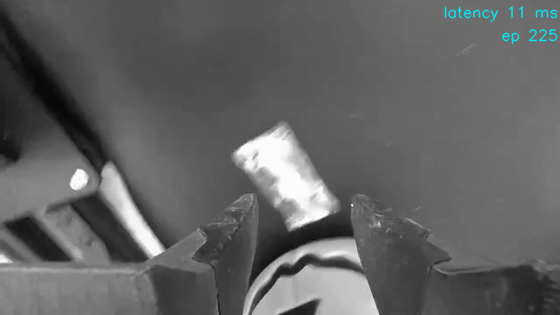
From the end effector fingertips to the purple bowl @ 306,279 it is 8.6 centimetres.
